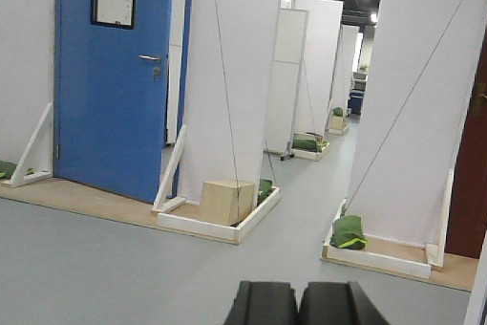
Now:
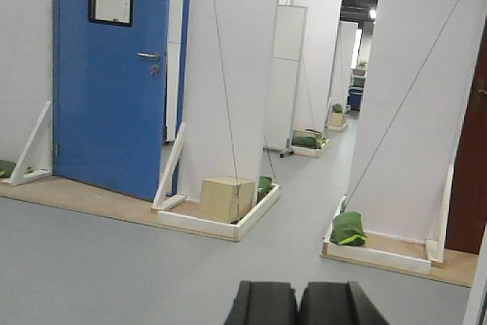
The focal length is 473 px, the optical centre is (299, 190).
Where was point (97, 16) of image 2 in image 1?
[99, 19]
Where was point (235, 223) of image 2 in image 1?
[235, 225]
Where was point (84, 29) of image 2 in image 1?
[86, 31]
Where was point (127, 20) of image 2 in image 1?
[129, 22]
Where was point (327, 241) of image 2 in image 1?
[326, 244]
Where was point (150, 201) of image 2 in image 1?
[150, 203]
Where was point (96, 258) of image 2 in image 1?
[96, 260]
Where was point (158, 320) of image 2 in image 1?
[157, 323]
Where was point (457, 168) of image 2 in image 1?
[458, 173]
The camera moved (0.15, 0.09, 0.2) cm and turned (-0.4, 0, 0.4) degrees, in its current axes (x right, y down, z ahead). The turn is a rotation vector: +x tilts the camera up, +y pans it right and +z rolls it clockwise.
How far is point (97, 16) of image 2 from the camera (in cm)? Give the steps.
Match in image 1: (99, 19)
Lens distortion: small
Without the rotation = (99, 19) rotated by (0.4, 0, -0.4) degrees = (97, 17)
Disparity in y = 17 - 16 = 1 px, too small to triangulate
Depth ≈ 321.0 cm
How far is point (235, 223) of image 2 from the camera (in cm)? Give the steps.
Match in image 1: (235, 225)
Lens distortion: small
Without the rotation = (235, 225) rotated by (0.4, 0, -0.4) degrees = (235, 222)
Disparity in y = 222 - 223 = -1 px, too small to triangulate
Depth ≈ 303.1 cm
